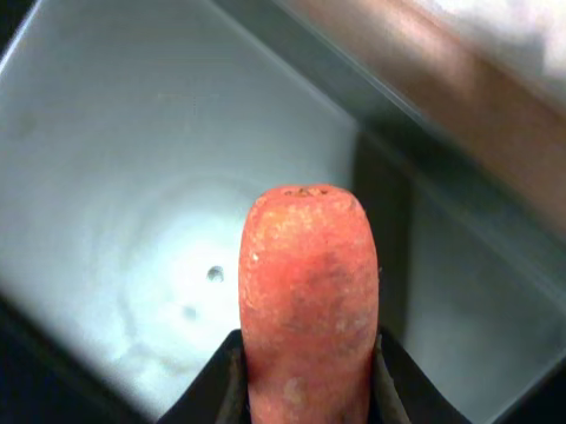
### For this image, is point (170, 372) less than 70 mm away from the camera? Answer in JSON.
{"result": false}

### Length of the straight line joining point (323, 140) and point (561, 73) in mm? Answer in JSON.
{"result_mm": 82}

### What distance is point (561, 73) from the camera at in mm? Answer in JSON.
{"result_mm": 118}

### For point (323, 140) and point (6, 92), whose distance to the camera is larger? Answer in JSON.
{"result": "point (6, 92)"}

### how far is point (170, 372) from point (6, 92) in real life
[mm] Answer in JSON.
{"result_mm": 136}

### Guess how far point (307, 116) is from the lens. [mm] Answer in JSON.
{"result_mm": 143}

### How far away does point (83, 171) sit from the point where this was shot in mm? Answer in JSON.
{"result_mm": 164}

